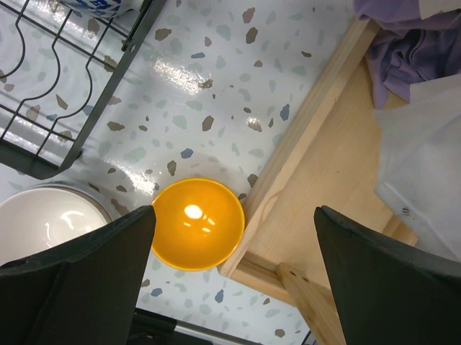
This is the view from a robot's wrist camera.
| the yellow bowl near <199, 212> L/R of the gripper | left |
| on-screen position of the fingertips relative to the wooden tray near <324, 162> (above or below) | below |
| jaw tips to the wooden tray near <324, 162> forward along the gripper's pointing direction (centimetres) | 18.5 |
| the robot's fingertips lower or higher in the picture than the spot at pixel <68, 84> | lower |
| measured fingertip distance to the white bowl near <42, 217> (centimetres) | 25.4 |
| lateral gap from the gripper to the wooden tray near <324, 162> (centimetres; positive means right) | +12.3 |
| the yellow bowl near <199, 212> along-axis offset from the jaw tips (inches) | 4.3 |
